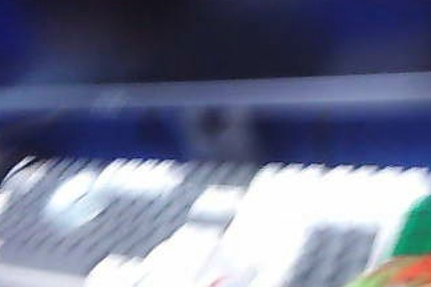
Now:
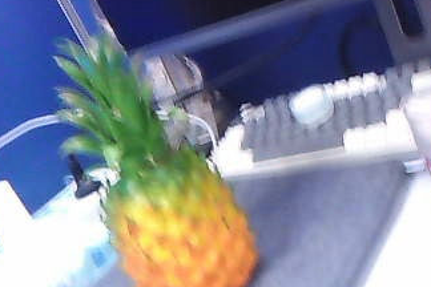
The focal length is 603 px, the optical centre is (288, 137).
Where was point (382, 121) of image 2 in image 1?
[143, 255]
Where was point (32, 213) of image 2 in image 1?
out of view
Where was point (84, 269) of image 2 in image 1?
out of view
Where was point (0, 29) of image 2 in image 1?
out of view
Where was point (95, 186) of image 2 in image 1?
out of view
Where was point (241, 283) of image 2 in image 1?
out of view
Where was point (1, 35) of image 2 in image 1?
out of view
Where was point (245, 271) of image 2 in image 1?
out of view
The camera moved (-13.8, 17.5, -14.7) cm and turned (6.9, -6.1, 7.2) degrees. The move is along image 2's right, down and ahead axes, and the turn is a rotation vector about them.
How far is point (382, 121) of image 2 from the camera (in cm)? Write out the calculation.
Same point in image 1: (143, 255)
Lens distortion: small
With the camera's turn undone = (143, 255) rotated by (-6.9, 6.1, -7.2) degrees = (226, 343)
Disparity in y = 343 - 121 = 222 px
Pixels from centre = 343 - 137 = 206 px
Depth = (focal length * move down - pixels from centre * move ahead) / disparity = (603 * 17.5 - 206 * (-14.7)) / 222 = (10552.5 - (-3028.2)) / 222 = 13580.7 / 222 = 61.2 cm
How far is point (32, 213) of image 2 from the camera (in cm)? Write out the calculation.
Same point in image 1: out of view, so can't triangulate
Depth ≈ 84.5 cm
